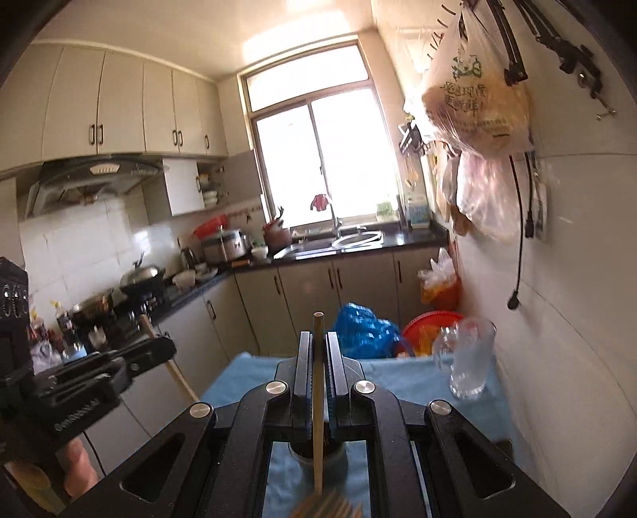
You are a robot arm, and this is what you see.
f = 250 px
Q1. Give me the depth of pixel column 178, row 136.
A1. I'd say 136 centimeters.

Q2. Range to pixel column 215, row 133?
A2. Approximately 177 centimeters.

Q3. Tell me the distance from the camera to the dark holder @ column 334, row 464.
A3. Maybe 27 centimeters.

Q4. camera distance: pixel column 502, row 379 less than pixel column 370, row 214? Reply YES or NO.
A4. YES.

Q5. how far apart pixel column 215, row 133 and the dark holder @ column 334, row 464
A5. Roughly 231 centimeters.

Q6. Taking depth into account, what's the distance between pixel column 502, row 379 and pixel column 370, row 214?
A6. Estimated: 161 centimeters.

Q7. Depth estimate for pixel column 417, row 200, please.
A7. Depth: 158 centimeters.

